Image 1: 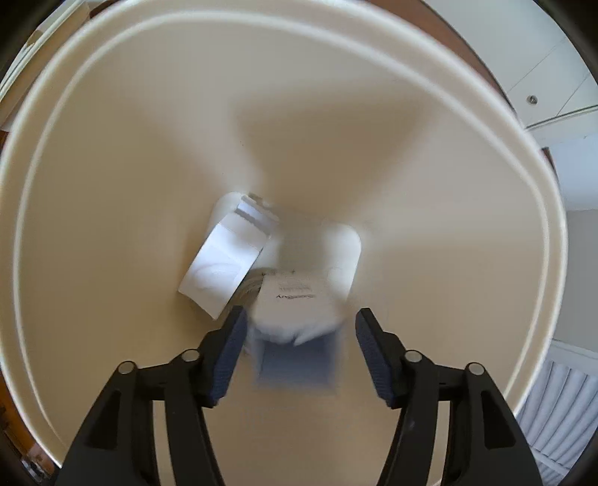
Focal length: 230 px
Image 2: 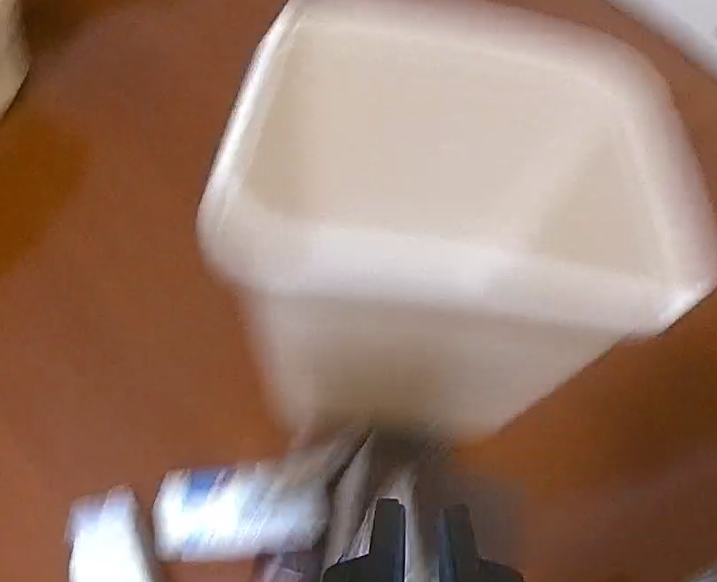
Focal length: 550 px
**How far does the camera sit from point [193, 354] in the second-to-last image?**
The distance between the lens and point [193, 354] in the second-to-last image is 7.5 cm.

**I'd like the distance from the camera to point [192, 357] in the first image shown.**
Point [192, 357] in the first image shown is at a depth of 7.3 cm.

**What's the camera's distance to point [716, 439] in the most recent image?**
The distance from the camera to point [716, 439] in the most recent image is 47.1 cm.

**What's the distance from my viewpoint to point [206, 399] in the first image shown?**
The distance from the camera to point [206, 399] in the first image shown is 6.0 cm.

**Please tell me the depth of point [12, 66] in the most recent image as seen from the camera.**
The camera is separated from point [12, 66] in the most recent image by 57.6 cm.

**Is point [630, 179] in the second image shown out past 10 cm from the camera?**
Yes.

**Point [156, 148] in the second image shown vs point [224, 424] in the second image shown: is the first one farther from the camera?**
Yes.

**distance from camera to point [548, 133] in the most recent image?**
The distance from the camera to point [548, 133] in the most recent image is 38.2 cm.

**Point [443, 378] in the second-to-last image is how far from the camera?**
Point [443, 378] in the second-to-last image lies at roughly 6.3 cm from the camera.

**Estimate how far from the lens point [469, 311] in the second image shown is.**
Relative to the camera, point [469, 311] in the second image shown sits at a depth of 26.6 cm.

